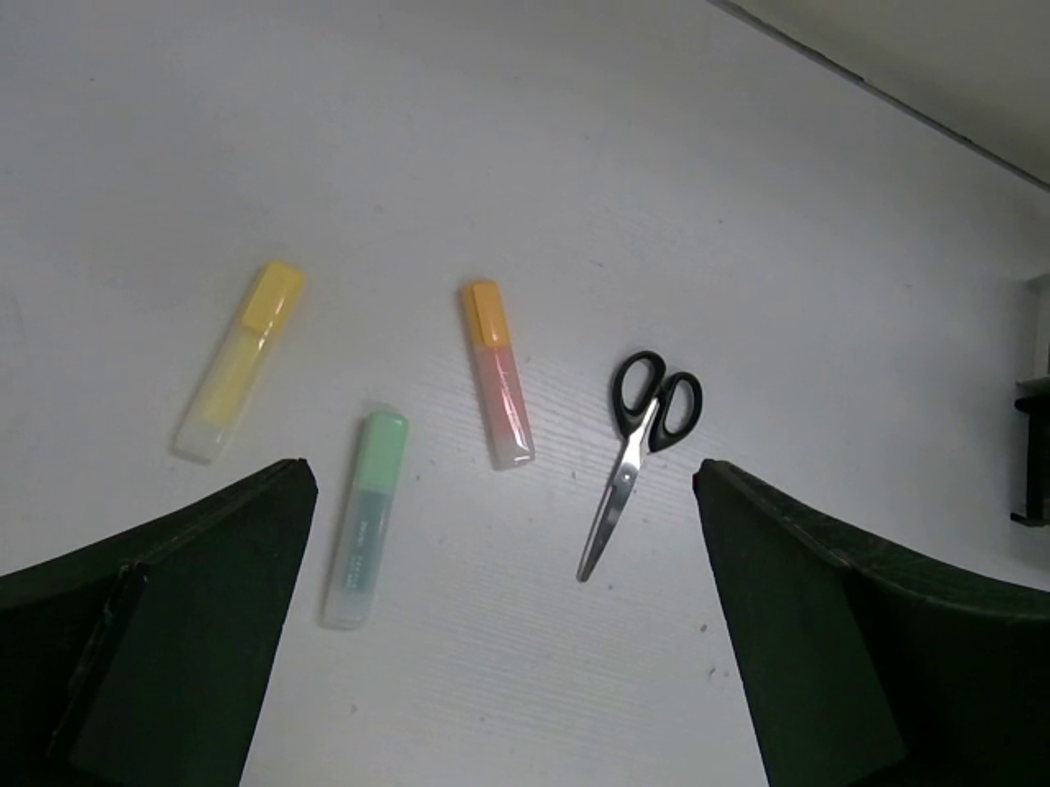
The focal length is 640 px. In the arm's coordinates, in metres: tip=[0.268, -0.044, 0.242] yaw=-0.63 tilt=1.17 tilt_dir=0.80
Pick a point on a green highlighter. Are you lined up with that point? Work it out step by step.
Green highlighter: at (355, 566)
Where the gripper would land if lowered straight down: (392, 531)
Gap right in the image: about -0.019 m
Gap up in the image: about -0.019 m
Image right, in the arm's axes = (cos(yaw), sin(yaw)) = (cos(-0.63), sin(-0.63)) = (0.808, -0.589)
Image up, in the arm's axes = (-sin(yaw), cos(yaw)) = (0.589, 0.808)
Move = gap right * image right + gap up * image up = -0.019 * (0.808, -0.589) + (-0.019) * (0.589, 0.808) = (-0.027, -0.004) m
Goal = tip + move = (0.268, -0.044) + (-0.027, -0.004) = (0.241, -0.048) m
Distance to move = sqrt((-0.027)^2 + (-0.004)^2) = 0.027 m
Lined up (within 0.02 m)? 0.027 >= 0.02, so no
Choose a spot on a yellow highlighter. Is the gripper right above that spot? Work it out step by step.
Yellow highlighter: at (209, 422)
Where the gripper would land if lowered straight down: (392, 531)
Gap right in the image: about -0.100 m
Gap up in the image: about 0.056 m
Image right, in the arm's axes = (cos(yaw), sin(yaw)) = (cos(-0.63), sin(-0.63)) = (0.808, -0.589)
Image up, in the arm's axes = (-sin(yaw), cos(yaw)) = (0.589, 0.808)
Move = gap right * image right + gap up * image up = -0.100 * (0.808, -0.589) + 0.056 * (0.589, 0.808) = (-0.048, 0.104) m
Goal = tip + move = (0.268, -0.044) + (-0.048, 0.104) = (0.220, 0.060) m
Distance to move = sqrt((-0.048)^2 + 0.104^2) = 0.115 m
Lined up (within 0.02 m)? 0.115 >= 0.02, so no
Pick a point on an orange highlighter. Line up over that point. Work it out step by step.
Orange highlighter: at (483, 304)
Where the gripper would land if lowered straight down: (392, 531)
Gap right in the image: about 0.047 m
Gap up in the image: about 0.138 m
Image right, in the arm's axes = (cos(yaw), sin(yaw)) = (cos(-0.63), sin(-0.63)) = (0.808, -0.589)
Image up, in the arm's axes = (-sin(yaw), cos(yaw)) = (0.589, 0.808)
Move = gap right * image right + gap up * image up = 0.047 * (0.808, -0.589) + 0.138 * (0.589, 0.808) = (0.119, 0.084) m
Goal = tip + move = (0.268, -0.044) + (0.119, 0.084) = (0.387, 0.040) m
Distance to move = sqrt(0.119^2 + 0.084^2) = 0.146 m
Lined up already (within 0.02 m)? 0.146 >= 0.02, so no
